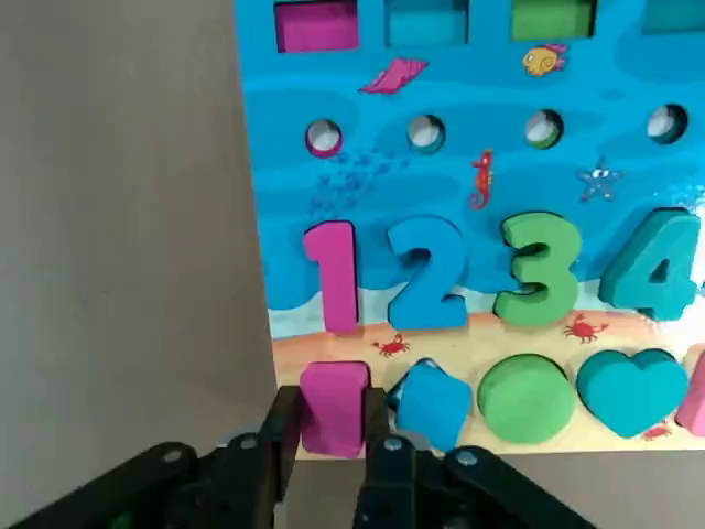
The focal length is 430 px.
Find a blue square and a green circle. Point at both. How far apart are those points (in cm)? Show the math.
Blue square: pixel (436, 401), depth ≈ 16.0 cm
Green circle: pixel (524, 393), depth ≈ 16.0 cm
Gap across the image ≈ 3.3 cm
Depth gap = 16.0 - 16.0 = 0.0 cm
Distance = √(gap across the image² + depth gap²) = √(3.3² + 0.0²) = 3.3 cm
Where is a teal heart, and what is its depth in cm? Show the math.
Pixel: (635, 391)
Edge pixels: (597, 418), (664, 352)
Size in pixels = √((664 - 597)² + (418 - 352)²) = 94 px
Real size ≈ 3.5 cm
Distance from the camera = focal length · real size / size in pixels = 430 · 3.5 / 94 = 16.0 cm
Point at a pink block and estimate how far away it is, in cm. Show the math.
Pixel: (332, 386)
Edge pixels: (334, 363), (334, 455)
Size in pixels = 455 - 363 = 92 px
Real size ≈ 3.5 cm
Distance from the camera = focal length · real size / size in pixels = 430 · 3.5 / 92 = 16.4 cm
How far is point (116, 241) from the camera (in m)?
0.156
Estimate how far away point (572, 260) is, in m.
0.146
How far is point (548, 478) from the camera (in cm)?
18.3
